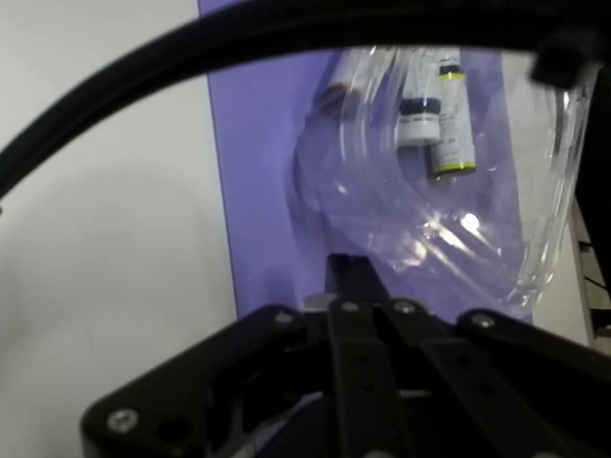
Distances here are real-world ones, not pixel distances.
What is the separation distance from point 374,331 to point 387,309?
0.016 m

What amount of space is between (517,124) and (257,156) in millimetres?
247

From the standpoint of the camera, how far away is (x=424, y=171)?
294 millimetres

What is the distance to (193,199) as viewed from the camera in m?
0.193

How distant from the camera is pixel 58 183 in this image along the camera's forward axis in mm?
160

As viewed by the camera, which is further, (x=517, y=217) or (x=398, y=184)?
(x=517, y=217)

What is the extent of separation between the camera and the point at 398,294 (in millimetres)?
270

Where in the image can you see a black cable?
(60, 137)

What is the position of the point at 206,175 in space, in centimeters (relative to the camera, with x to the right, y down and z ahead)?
(-4.2, -2.2, 19.8)

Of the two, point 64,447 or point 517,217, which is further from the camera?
point 517,217

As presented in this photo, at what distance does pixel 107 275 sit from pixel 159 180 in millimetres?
42

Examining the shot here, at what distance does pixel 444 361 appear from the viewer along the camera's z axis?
10.0 centimetres

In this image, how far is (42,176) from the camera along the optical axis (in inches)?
6.17

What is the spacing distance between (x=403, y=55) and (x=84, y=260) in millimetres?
204

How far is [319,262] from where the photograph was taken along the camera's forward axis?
0.234 metres

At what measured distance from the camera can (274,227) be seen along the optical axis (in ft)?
0.717

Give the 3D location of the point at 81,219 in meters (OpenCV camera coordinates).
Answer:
(-0.080, -0.003, 0.164)

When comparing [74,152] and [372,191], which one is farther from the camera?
[372,191]
